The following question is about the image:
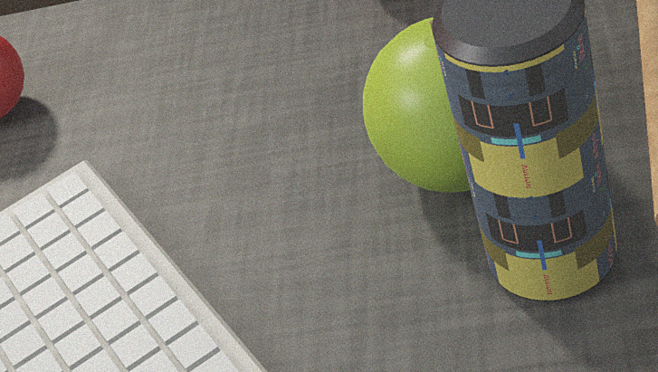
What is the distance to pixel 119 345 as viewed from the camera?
52.5 cm

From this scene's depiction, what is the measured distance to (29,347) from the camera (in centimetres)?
53.8

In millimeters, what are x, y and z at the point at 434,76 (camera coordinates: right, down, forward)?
(44, -45, 515)

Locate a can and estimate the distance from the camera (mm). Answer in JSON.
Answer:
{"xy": [529, 130], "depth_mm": 436}

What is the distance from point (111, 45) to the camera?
2.338 feet

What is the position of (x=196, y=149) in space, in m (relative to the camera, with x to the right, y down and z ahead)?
(-0.067, -0.018, 0.629)

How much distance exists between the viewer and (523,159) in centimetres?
44.6

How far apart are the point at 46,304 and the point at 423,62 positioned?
0.198m

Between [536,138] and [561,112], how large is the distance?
13mm

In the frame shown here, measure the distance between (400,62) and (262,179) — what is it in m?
0.110

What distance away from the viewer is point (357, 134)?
60.7cm

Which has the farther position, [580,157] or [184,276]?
[184,276]

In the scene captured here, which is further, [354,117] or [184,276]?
[354,117]

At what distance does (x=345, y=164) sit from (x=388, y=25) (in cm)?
10.3

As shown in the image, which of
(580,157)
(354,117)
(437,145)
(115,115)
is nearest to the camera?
(580,157)

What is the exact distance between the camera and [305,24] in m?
0.680

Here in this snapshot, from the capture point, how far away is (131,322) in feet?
1.748

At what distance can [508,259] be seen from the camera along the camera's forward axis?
492 millimetres
